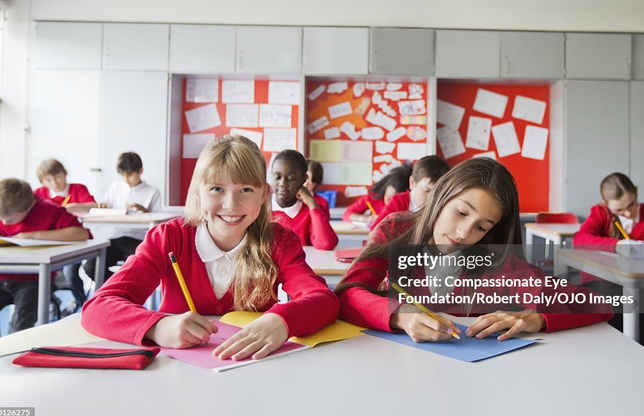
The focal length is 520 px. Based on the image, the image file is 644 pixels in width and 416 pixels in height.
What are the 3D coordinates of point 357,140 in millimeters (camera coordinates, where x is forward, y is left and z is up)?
(5227, -357, 677)

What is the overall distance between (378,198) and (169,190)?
2130mm

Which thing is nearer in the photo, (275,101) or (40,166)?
(40,166)

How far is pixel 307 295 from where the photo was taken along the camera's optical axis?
3.47 feet

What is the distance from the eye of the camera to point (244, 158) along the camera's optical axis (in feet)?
3.98

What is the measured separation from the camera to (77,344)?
905 millimetres

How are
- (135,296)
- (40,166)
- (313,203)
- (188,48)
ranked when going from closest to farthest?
(135,296) < (313,203) < (40,166) < (188,48)

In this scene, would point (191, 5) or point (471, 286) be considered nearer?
point (471, 286)

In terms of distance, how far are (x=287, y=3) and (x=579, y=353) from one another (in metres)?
4.78

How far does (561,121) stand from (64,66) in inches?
188

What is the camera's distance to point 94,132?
5.06m

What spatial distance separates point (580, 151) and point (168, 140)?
12.9 ft

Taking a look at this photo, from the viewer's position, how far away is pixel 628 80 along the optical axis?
194 inches

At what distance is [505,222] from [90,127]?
15.4 ft

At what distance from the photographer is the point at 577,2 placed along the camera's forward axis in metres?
5.08

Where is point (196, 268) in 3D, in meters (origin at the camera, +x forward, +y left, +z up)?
(1.22, 0.29, -0.14)

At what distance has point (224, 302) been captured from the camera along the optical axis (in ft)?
4.04

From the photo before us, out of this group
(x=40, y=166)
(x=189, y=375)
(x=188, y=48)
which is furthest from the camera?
(x=188, y=48)

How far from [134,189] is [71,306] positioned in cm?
136

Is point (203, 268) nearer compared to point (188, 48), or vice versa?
point (203, 268)

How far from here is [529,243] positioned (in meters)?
4.01

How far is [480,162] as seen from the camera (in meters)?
1.33

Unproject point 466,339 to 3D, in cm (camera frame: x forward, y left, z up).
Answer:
(97, -27, -24)
